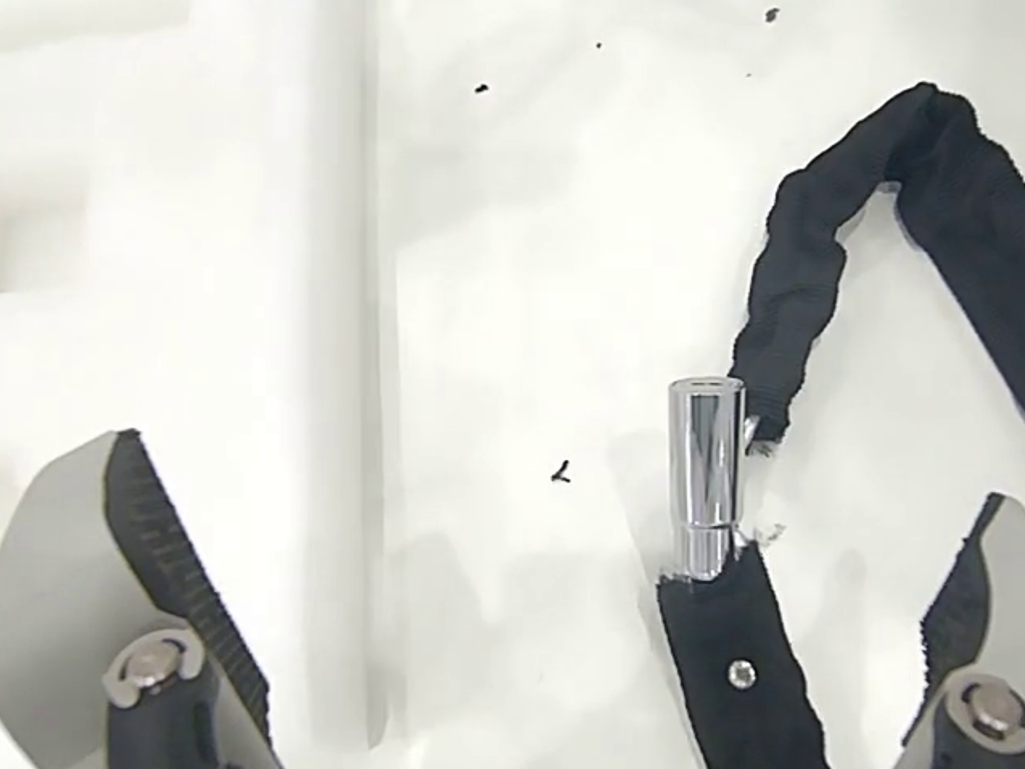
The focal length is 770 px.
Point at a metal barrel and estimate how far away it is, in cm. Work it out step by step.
Location: (707, 477)
Edges: (703, 582), (710, 377)
Apparent size = √((710 - 703)² + (582 - 377)²) = 205 px
Real size ≈ 5.1 cm
Distance from the camera = focal length × real size / apparent size = 770 × 5.1 / 205 = 19.2 cm
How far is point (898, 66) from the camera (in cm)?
26.5
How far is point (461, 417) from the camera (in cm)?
23.3
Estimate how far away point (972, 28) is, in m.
0.268
